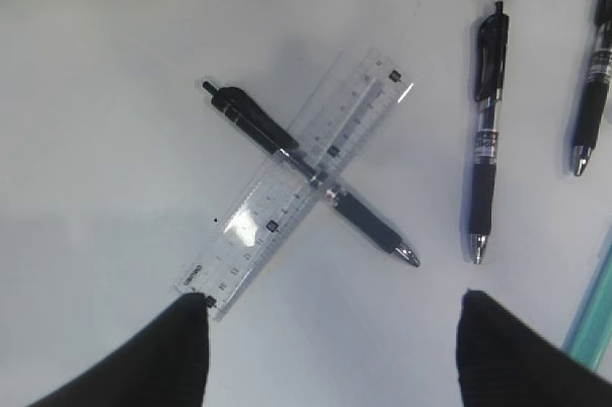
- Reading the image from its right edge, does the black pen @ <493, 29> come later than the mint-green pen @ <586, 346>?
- yes
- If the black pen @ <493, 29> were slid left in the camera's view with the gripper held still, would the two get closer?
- yes
